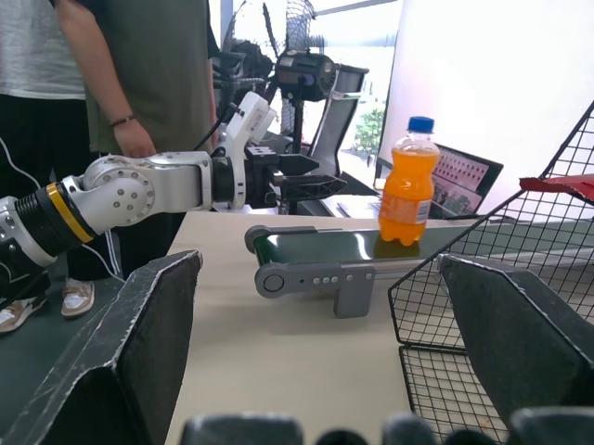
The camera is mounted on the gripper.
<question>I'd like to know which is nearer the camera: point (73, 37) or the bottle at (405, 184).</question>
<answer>The bottle at (405, 184).</answer>
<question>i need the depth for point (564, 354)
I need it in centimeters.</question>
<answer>6.0 cm.</answer>
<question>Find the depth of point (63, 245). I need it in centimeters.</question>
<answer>31.8 cm.</answer>
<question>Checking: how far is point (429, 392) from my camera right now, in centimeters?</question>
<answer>33.9 cm.</answer>
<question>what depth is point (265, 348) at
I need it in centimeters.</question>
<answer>37.6 cm.</answer>
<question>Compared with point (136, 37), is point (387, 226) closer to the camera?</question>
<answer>Yes.</answer>
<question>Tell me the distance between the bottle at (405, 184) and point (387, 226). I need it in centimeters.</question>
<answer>5.8 cm.</answer>
